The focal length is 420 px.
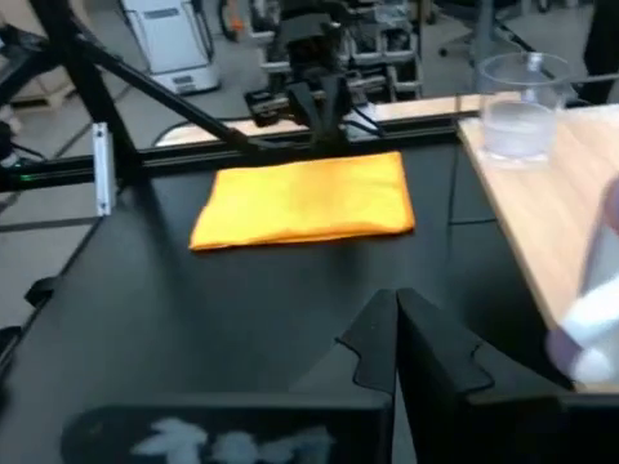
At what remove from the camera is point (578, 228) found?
288 millimetres

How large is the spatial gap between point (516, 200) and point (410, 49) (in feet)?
6.704

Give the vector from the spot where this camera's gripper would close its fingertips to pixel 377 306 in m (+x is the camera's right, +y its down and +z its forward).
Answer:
(-0.007, -0.003, -0.016)

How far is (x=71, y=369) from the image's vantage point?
0.462 m

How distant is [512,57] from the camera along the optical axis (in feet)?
1.171

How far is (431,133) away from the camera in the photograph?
69.4 cm

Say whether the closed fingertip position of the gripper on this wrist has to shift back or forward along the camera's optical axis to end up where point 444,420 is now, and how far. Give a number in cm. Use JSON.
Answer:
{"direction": "back", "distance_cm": 4.4}

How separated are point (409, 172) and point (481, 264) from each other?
0.219 m

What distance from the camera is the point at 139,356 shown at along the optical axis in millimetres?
459

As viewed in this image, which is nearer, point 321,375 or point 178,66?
point 321,375

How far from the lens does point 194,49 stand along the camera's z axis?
3.227 meters

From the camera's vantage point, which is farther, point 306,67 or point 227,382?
point 306,67

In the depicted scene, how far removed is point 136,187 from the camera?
736 mm

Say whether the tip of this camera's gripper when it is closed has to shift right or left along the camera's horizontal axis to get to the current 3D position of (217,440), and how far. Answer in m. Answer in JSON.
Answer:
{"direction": "left", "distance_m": 0.030}

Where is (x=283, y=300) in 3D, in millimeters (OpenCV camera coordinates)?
(-29, 79, 484)

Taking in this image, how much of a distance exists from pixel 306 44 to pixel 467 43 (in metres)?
3.350

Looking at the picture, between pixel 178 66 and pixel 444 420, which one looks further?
pixel 178 66

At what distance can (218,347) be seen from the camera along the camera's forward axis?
0.451m

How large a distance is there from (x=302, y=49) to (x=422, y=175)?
0.837ft

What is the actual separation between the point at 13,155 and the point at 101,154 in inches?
8.48

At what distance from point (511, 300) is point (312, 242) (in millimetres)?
253

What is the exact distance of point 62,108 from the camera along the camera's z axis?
3.559 metres

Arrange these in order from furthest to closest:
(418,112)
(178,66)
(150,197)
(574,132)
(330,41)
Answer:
(178,66) > (418,112) > (150,197) > (330,41) > (574,132)

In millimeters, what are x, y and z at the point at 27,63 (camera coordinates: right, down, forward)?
(-525, -316, 837)

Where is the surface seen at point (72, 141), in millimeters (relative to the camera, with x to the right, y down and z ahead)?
(-1619, -627, 3046)

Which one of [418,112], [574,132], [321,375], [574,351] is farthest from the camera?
[418,112]

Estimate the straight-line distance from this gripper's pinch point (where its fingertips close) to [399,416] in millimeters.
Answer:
292
